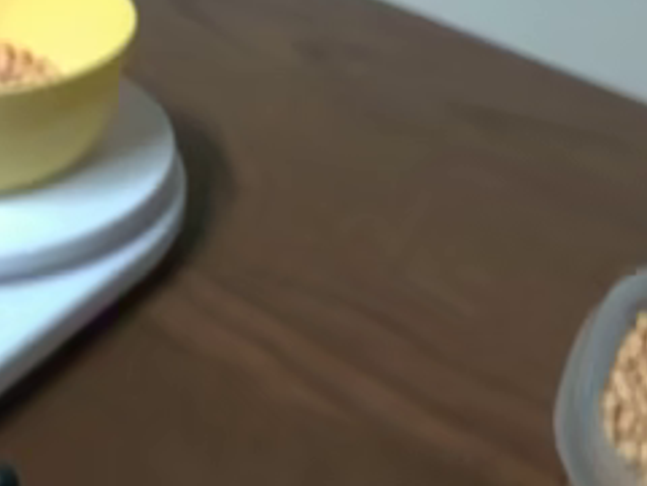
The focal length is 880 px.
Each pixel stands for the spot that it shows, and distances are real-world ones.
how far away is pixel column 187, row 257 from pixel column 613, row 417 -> 18.5 centimetres
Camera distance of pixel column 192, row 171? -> 40.5 centimetres
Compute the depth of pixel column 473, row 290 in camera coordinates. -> 36.6 centimetres
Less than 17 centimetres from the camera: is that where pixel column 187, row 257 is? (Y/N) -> N
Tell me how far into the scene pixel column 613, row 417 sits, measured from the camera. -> 23.4 centimetres
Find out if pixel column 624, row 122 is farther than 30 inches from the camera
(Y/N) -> N
